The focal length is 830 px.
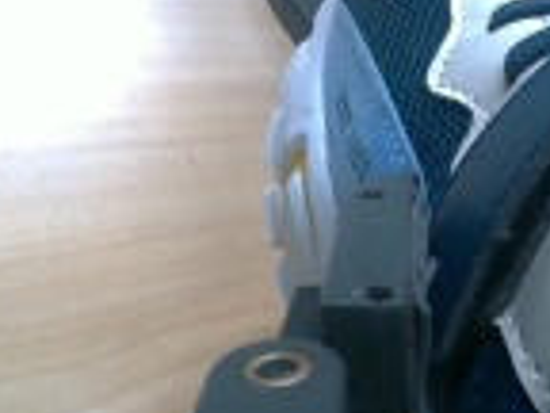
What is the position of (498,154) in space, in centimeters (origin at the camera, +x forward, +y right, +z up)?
(9.2, 2.5, 0.6)

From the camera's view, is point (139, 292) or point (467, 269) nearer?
point (467, 269)

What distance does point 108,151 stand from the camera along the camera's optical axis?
28.9 centimetres

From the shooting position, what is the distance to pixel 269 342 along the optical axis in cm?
8.0

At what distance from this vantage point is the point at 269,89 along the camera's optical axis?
0.337 meters

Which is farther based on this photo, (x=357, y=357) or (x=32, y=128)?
(x=32, y=128)

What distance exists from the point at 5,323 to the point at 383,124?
0.467 feet

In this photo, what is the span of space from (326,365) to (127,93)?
24.9 centimetres

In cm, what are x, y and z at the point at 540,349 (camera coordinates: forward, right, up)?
(8.6, 2.9, -1.6)

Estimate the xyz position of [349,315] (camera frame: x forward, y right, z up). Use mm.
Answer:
(79, 7, -10)

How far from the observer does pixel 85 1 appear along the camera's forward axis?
1.131ft

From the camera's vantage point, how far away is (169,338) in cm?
24.2

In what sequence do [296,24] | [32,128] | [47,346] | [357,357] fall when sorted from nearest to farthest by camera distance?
[357,357] → [47,346] → [32,128] → [296,24]

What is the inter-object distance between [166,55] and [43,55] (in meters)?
0.044

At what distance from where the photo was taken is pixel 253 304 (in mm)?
258

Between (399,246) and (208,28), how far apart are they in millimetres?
280

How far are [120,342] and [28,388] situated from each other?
2.6cm

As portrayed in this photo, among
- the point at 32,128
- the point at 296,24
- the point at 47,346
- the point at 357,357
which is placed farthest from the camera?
the point at 296,24

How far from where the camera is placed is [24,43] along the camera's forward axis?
31.7 cm

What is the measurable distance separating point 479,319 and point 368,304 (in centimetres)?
1.6

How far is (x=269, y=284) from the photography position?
0.868 feet

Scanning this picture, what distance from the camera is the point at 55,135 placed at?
0.943 ft

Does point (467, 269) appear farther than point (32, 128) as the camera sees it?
No
